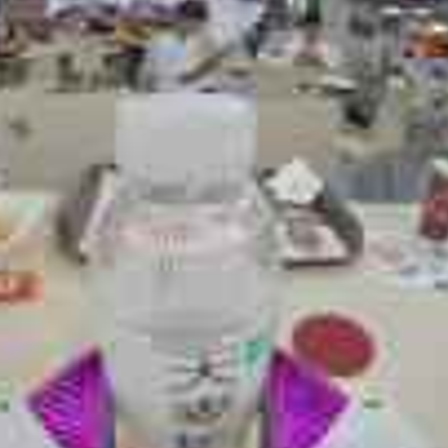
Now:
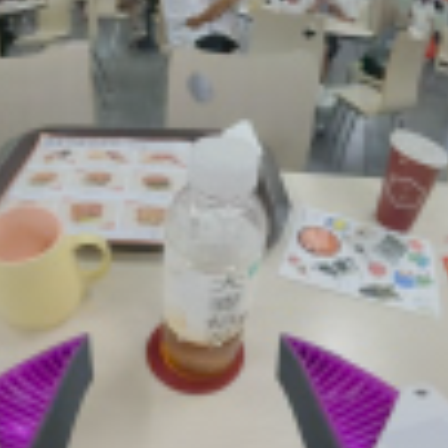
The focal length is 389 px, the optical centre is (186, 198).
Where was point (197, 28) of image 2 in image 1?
[188, 84]
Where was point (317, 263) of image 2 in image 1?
[392, 269]
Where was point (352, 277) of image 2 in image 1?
[421, 276]
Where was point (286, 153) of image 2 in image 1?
hidden
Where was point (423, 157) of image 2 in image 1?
out of view
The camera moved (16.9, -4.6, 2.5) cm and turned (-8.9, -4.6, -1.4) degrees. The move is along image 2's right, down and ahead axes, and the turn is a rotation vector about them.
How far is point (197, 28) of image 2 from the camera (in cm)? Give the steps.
Match in image 1: (188, 84)
Lens distortion: too large to triangulate
Depth by eye ≈ 240.6 cm
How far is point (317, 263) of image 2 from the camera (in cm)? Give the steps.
Match in image 1: (392, 269)
Lens distortion: too large to triangulate
Depth by eye ≈ 44.4 cm
